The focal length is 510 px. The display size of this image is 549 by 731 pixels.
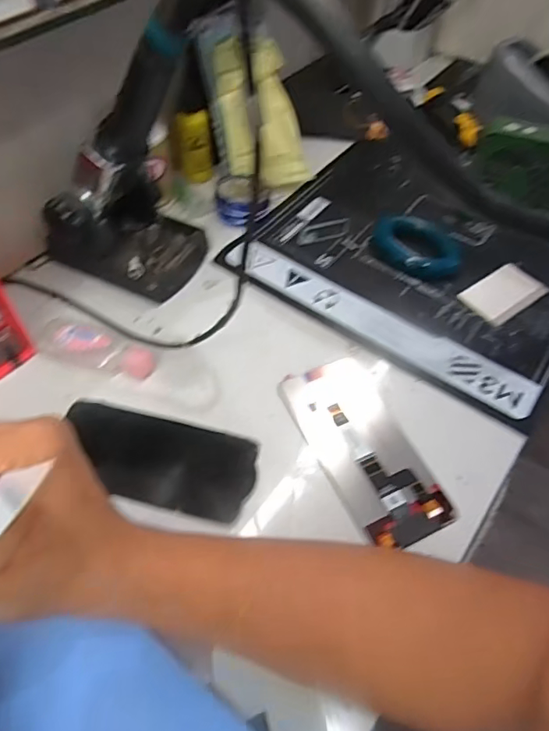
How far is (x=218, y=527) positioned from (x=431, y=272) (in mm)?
323

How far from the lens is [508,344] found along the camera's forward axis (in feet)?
1.531

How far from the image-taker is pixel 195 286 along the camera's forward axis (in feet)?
1.672

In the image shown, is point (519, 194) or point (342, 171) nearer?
point (519, 194)

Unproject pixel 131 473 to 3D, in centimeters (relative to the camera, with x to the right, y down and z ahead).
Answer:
(-10.9, 8.3, 39.2)

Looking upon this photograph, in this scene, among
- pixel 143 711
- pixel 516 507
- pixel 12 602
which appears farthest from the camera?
pixel 516 507

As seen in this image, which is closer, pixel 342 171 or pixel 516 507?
pixel 342 171

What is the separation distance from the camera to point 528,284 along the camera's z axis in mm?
500

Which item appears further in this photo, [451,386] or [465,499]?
[451,386]

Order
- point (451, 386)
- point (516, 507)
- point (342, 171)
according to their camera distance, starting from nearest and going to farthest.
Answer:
point (451, 386), point (342, 171), point (516, 507)

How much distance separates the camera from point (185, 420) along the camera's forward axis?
422 millimetres

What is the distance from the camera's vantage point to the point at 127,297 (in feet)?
1.628

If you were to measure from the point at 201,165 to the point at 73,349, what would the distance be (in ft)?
0.933

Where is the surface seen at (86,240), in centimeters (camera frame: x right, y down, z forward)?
(-16.9, -11.2, 46.0)

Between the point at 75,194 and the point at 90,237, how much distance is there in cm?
3.7

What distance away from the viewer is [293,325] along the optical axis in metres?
0.478

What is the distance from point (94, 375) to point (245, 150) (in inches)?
12.19

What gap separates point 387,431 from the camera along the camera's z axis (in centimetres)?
41.0

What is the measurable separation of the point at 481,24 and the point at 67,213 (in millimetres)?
689

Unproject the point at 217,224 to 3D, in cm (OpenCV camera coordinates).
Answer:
(-6.2, -15.2, 55.4)

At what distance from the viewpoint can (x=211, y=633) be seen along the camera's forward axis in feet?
0.805

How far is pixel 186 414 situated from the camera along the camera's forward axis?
1.397 ft

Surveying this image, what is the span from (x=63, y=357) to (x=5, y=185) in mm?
198
